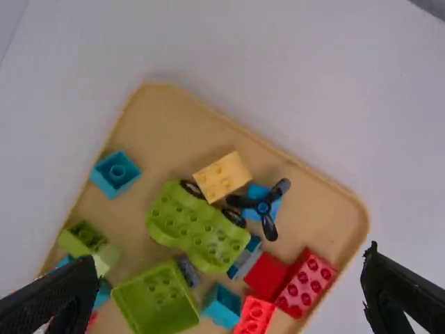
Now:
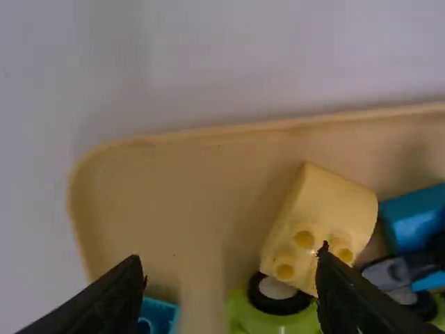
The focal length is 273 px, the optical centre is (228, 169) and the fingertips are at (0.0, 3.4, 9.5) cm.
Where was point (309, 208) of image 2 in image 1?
[225, 163]
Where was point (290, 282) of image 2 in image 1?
[202, 187]
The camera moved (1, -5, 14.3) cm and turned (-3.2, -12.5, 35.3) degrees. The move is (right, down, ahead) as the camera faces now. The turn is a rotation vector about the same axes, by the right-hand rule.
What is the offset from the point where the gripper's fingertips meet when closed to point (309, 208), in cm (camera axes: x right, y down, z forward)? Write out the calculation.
Match in image 1: (225, 163)
Lens distortion: small
With the camera's turn undone = (225, 163) rotated by (3.2, 12.5, -35.3) degrees = (274, 133)
Parallax in y = 133 - 208 = -75 px
Pixels from centre = 133 - 169 = -36 px
Depth = (focal length * move down - pixels from centre * move ahead) / parallax = (273 * (-5) - (-36) * 14.3) / (-75) = (-1365 - (-514.8)) / (-75) = -850.2 / (-75) = 11.3 cm
Right of the camera = (x - centre x) * depth / focal length = (309 - 228) * 11.3 / 273 = 3.4 cm
Down from the camera = (y - centre y) * depth / focal length = (208 - 169) * 11.3 / 273 = 1.6 cm
From the fingertips = (right, down, depth) - fingertips = (3.4, 1.6, 11.3) - (0.0, 3.4, 9.5) = (3.4, -1.8, 1.8) cm
Would the fingertips close on that exact spot? no
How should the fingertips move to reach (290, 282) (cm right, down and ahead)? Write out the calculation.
Match in image 1: (202, 187)
Lens distortion: small
With the camera's turn undone = (202, 187) rotated by (3.2, 12.5, -35.3) degrees = (269, 167)
Parallax in y = 167 - 282 = -115 px
Pixels from centre = 167 - 169 = -2 px
Depth = (focal length * move down - pixels from centre * move ahead) / parallax = (273 * (-5) - (-2) * 14.3) / (-115) = (-1365 - (-28.6)) / (-115) = -1336.4 / (-115) = 11.6 cm
Right of the camera = (x - centre x) * depth / focal length = (290 - 228) * 11.6 / 273 = 2.6 cm
Down from the camera = (y - centre y) * depth / focal length = (282 - 169) * 11.6 / 273 = 4.8 cm
From the fingertips = (right, down, depth) - fingertips = (2.6, 4.8, 11.6) - (0.0, 3.4, 9.5) = (2.6, 1.4, 2.1) cm
Would the fingertips close on that exact spot? no
